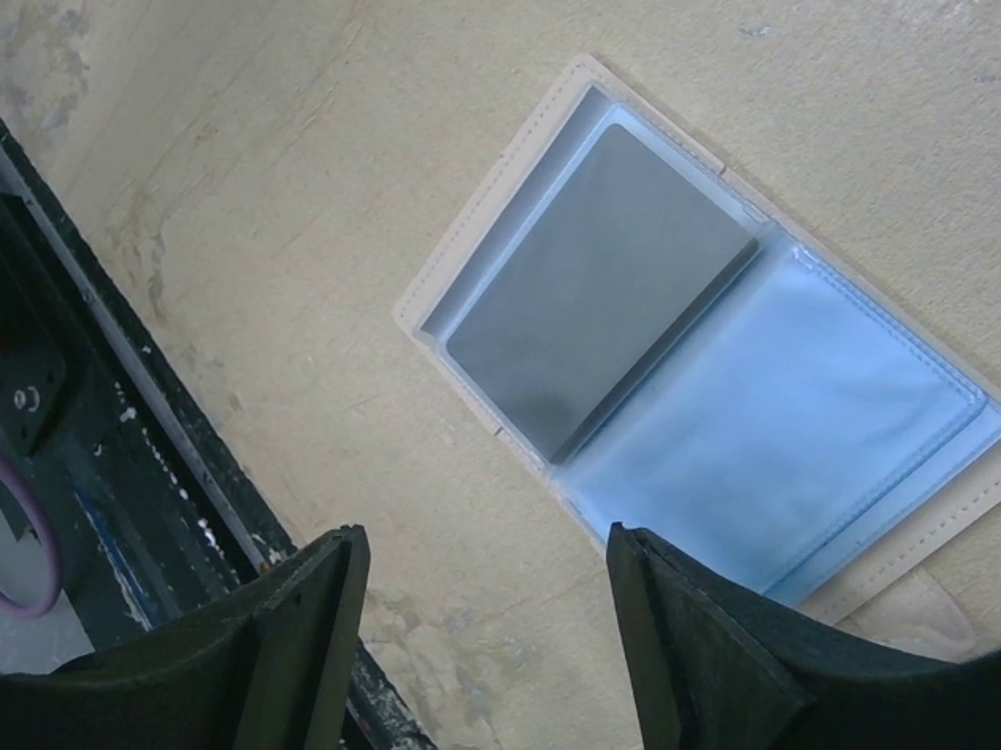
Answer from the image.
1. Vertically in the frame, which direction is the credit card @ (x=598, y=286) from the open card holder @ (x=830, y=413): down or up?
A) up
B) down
A
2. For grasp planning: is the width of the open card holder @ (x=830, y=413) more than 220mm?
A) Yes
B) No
B
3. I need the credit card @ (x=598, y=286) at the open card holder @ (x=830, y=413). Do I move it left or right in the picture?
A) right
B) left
A
